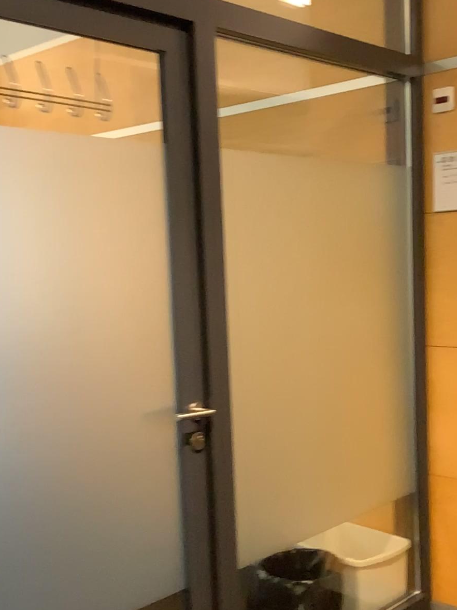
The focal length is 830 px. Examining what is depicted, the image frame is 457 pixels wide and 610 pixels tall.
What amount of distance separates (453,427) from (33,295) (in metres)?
1.76

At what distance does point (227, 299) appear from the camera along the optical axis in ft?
7.84

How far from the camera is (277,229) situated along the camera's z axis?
8.42 feet

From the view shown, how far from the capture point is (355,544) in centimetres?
331

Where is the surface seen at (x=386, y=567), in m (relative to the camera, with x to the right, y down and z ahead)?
(0.62, 1.03, 3.18)

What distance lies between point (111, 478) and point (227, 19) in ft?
4.26

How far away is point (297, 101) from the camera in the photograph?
3.45 m

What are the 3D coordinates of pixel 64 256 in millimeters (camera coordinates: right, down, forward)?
(-395, -115, 2015)

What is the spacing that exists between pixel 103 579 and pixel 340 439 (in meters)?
1.13

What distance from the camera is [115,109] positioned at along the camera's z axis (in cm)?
438

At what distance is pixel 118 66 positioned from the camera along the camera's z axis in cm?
440

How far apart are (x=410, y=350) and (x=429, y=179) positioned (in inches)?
25.2

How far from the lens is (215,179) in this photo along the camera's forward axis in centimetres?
233

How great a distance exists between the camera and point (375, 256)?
319 centimetres

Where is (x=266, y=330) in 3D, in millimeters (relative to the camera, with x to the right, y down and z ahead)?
(116, 79, 2526)

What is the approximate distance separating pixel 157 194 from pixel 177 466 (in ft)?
2.45

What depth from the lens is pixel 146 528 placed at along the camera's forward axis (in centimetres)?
222
